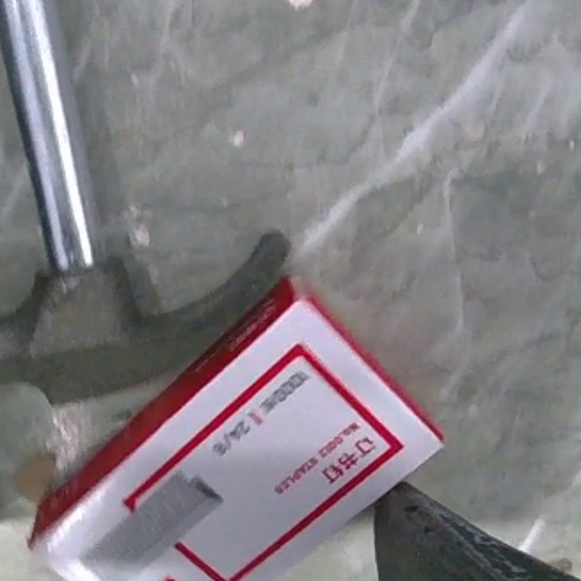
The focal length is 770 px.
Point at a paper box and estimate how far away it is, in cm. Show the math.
Pixel: (279, 434)
Endpoints: (154, 400), (300, 558)
Apparent size = √((300 - 154)² + (558 - 400)²) = 215 px
Actual size ≈ 3.9 cm
Depth = focal length · actual size / apparent size = 770 · 3.9 / 215 = 14.0 cm
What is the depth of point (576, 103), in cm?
12.4
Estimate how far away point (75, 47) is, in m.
0.12
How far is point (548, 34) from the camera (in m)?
0.12
